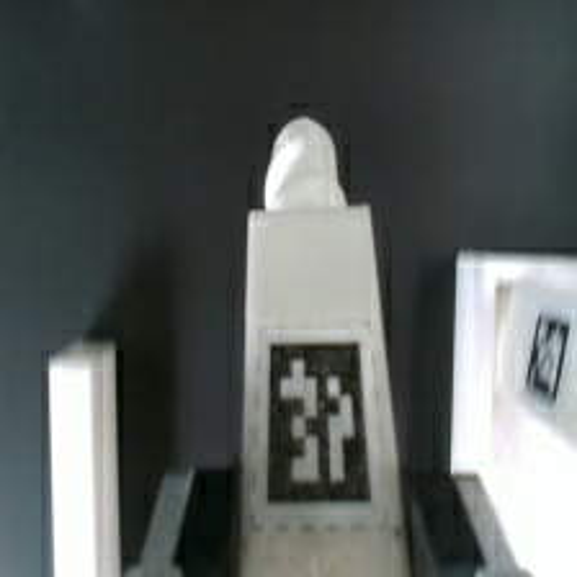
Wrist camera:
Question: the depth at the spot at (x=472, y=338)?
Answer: I'd estimate 219 millimetres.

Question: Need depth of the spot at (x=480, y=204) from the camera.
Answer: 230 millimetres or so.

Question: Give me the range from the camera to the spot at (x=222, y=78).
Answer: It's about 224 millimetres away.

